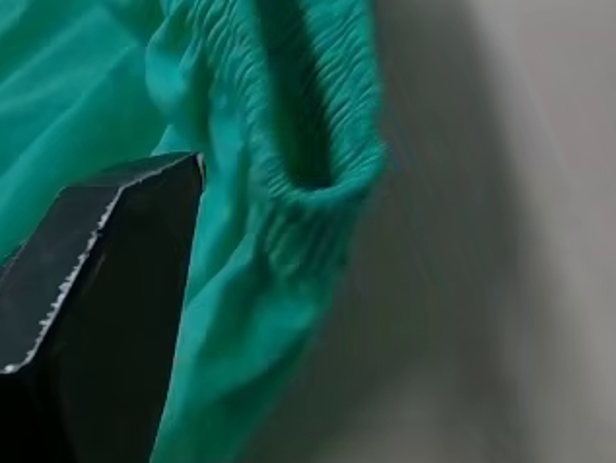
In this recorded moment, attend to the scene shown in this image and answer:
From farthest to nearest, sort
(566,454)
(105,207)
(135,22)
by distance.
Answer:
(135,22) → (566,454) → (105,207)

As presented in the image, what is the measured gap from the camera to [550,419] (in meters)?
0.166

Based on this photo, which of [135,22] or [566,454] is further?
[135,22]

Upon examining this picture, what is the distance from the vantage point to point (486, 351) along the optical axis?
0.179 m

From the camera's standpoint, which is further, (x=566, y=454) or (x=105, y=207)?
(x=566, y=454)

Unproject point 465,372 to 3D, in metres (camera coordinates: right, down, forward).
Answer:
(0.036, 0.032, 0.178)

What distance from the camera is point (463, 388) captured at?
0.577ft

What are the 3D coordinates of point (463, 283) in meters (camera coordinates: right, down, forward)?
(0.039, 0.013, 0.191)

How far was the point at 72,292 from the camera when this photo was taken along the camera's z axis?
0.215ft

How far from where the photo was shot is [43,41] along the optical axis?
0.313m

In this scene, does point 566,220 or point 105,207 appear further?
point 566,220

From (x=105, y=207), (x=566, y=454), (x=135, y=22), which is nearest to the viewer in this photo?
(x=105, y=207)

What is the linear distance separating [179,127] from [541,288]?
0.316 feet

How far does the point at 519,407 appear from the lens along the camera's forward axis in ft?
0.556

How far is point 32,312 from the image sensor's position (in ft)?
0.211

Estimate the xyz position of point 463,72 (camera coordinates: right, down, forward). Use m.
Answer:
(0.048, -0.049, 0.232)

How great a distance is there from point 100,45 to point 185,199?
0.724 feet

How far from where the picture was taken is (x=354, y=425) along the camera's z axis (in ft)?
0.586

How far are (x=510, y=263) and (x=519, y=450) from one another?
0.046m

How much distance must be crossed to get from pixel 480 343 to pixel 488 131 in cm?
6.6

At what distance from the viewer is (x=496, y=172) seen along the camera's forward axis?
20.6 centimetres

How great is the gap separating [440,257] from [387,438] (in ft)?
0.156
